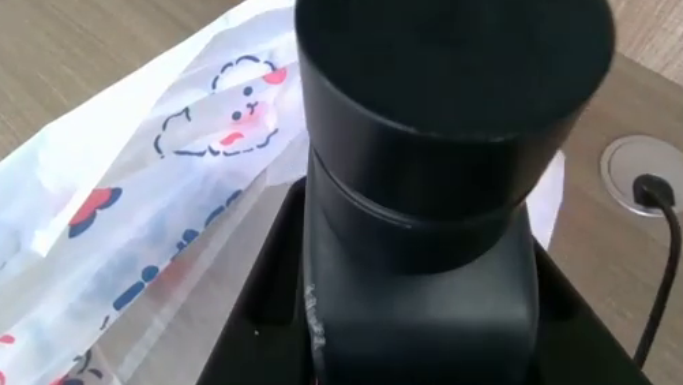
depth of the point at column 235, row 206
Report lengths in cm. 27.0 centimetres
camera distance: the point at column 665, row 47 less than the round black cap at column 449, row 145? no
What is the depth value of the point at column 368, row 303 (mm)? 71 millimetres
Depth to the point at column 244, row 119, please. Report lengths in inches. 9.3 inches
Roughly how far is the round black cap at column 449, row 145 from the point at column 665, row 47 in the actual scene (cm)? 32.3 centimetres
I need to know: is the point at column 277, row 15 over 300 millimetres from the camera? no
